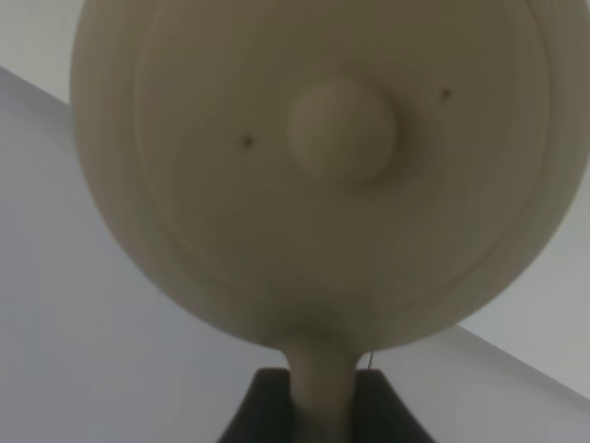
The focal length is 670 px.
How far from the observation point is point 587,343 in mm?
406

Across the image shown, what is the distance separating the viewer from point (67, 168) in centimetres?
33.6

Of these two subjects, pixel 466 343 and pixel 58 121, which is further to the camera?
pixel 466 343

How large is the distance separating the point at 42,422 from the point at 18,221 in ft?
0.472

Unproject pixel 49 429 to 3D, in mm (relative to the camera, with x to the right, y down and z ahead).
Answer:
(-152, 129, 421)

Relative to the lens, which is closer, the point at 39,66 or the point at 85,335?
the point at 39,66

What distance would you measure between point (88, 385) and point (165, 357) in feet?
0.163

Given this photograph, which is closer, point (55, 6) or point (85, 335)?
point (55, 6)

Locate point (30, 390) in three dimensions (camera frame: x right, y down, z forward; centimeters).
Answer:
(-15.9, 10.2, 40.8)

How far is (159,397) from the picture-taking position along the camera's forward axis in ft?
1.364

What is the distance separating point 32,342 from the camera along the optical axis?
1.287 feet

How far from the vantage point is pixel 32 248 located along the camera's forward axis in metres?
0.359

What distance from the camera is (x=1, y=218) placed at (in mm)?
343

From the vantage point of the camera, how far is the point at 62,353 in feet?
1.304

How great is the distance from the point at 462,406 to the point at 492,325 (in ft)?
0.243

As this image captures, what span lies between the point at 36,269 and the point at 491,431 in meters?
0.304

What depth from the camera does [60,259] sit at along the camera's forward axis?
36.7 cm
